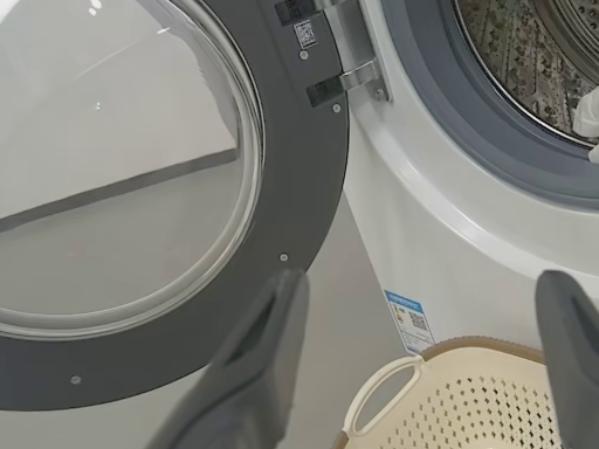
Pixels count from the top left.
* **camera range to the spot at pixel (431, 250):** 56.8cm
* **depth at the spot at pixel (32, 378):** 46.3cm
* **estimated depth of the spot at pixel (460, 320):** 60.0cm
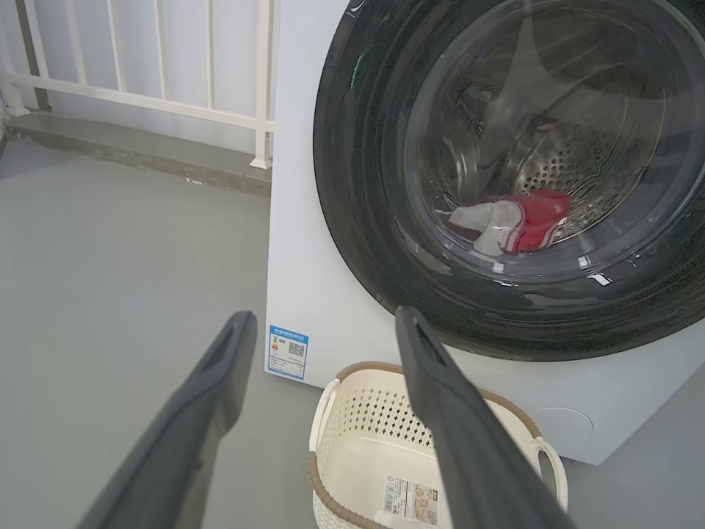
* **camera range to the spot at pixel (195, 209):** 105.3cm
* **depth at the spot at pixel (373, 457):** 54.5cm
* **estimated depth of the washing machine door @ (366, 184):** 37.8cm
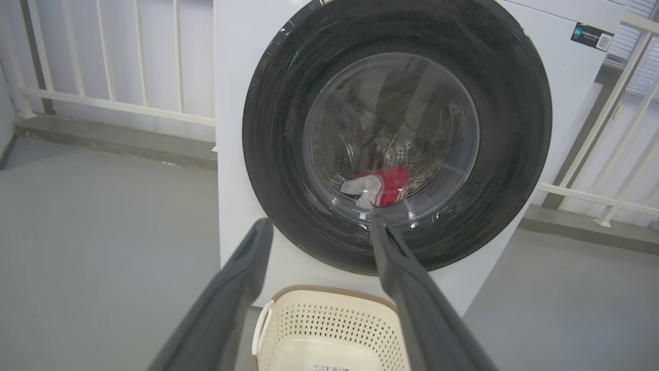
* **camera range to the white railing @ (109, 103):** 106.0cm
* **depth at the spot at pixel (156, 329):** 51.6cm
* **estimated depth of the spot at pixel (517, 315):** 69.2cm
